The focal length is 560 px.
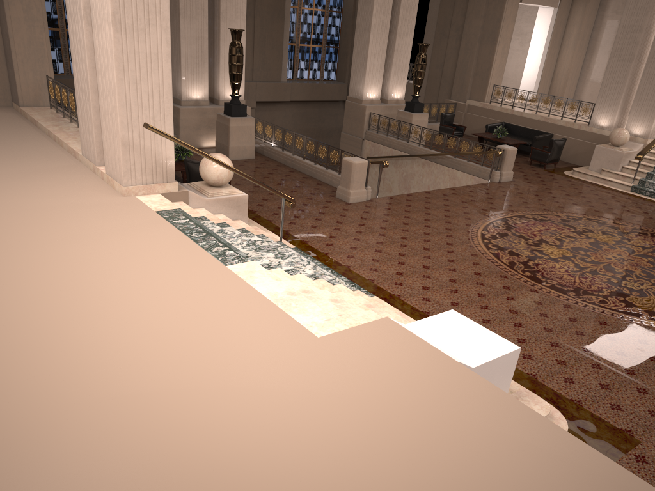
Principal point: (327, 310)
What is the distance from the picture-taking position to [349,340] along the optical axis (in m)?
4.56

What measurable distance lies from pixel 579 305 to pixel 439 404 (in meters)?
4.94

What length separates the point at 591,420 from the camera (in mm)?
5535

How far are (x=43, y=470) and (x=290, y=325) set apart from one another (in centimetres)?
218

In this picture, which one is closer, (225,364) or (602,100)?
(225,364)

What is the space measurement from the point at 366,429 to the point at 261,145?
11764 mm

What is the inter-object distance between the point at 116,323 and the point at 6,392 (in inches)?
40.8

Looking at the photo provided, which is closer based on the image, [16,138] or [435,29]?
[16,138]

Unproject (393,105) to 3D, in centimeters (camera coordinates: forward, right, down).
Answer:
(1750, 206, -637)

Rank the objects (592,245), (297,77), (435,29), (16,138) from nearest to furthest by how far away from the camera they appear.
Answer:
1. (16,138)
2. (592,245)
3. (435,29)
4. (297,77)

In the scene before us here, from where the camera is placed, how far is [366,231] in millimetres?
9826

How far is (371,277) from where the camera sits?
318 inches

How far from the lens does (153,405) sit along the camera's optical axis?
3613 mm

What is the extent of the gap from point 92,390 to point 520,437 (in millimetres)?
2814

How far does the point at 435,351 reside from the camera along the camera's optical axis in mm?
4542

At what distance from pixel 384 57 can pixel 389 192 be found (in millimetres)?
3993

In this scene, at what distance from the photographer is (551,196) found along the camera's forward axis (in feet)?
43.2

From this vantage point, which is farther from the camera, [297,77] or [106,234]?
[297,77]

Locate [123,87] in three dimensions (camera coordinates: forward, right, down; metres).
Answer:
(6.67, -2.42, -2.64)

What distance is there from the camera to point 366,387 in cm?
400

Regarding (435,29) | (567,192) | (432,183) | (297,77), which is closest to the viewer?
(567,192)

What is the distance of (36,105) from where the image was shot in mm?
11240

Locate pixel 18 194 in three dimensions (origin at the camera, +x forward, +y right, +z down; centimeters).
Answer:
(694, -380, -143)
